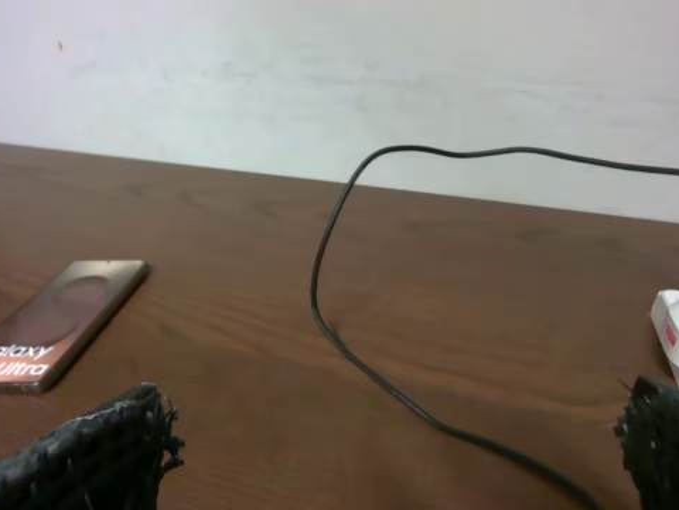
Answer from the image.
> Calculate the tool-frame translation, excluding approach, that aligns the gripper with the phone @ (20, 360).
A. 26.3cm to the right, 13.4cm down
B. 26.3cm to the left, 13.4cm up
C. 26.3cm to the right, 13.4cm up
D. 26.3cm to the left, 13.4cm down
D.
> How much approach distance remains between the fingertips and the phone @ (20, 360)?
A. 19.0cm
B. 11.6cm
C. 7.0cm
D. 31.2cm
A.
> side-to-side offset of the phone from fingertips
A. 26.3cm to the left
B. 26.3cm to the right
A.
